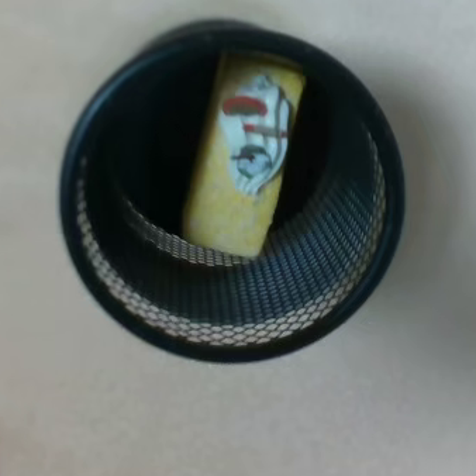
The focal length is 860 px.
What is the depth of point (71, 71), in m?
0.300
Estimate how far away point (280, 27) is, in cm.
30.2
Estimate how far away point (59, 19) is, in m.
0.295
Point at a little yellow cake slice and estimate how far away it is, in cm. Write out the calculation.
Position in the image: (237, 180)
Endpoints: (201, 144), (282, 163)
Size in the image = √((282 - 201)² + (163 - 144)²) = 83 px
True size ≈ 2.6 cm
Distance from the camera = focal length × true size / size in the image = 860 × 2.6 / 83 = 26.9 cm
